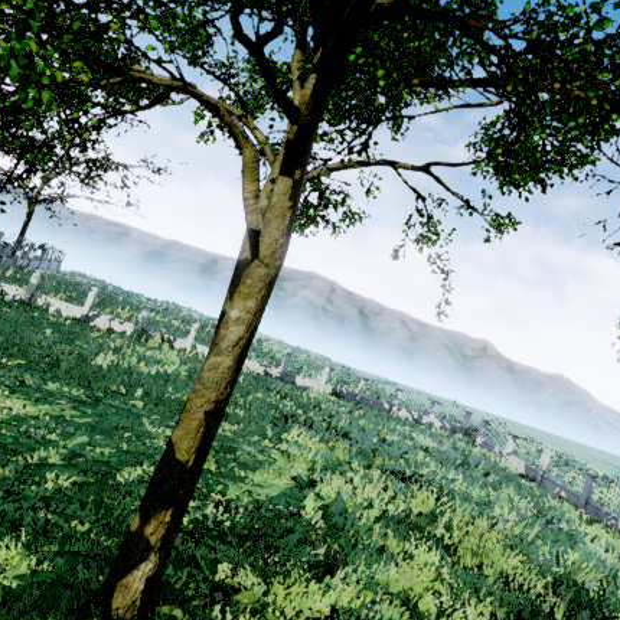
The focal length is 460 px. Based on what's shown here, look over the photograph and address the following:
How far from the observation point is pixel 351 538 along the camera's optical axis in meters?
13.1

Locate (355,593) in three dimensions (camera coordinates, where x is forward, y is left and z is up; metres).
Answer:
(10.29, -1.03, -5.86)

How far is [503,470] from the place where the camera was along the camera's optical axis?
94.1ft

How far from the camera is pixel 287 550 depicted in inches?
444

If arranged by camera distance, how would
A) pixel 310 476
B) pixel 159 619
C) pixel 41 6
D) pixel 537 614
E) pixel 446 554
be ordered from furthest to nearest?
pixel 310 476
pixel 446 554
pixel 537 614
pixel 159 619
pixel 41 6

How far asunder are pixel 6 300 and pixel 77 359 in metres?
10.8

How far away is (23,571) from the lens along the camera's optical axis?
8.21 metres

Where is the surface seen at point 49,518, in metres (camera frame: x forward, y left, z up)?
(9.77, 4.83, -3.86)

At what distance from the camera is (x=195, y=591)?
8.99m

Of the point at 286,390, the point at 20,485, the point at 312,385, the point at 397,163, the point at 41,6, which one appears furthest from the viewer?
the point at 312,385

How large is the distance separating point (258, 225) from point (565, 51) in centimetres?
679

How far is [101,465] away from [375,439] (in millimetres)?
15130

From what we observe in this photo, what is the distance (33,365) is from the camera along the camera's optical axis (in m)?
18.5

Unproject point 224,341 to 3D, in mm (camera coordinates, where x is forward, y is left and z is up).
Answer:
(8457, 1459, -499)

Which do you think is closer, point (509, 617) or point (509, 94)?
point (509, 94)

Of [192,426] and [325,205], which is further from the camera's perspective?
[325,205]

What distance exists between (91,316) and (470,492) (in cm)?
2388

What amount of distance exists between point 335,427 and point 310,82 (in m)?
19.9

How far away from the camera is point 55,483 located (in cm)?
1105

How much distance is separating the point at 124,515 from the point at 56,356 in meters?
12.5

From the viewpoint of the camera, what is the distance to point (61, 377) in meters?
18.3

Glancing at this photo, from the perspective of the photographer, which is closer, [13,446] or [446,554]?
[13,446]

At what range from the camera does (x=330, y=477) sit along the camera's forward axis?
16709 millimetres
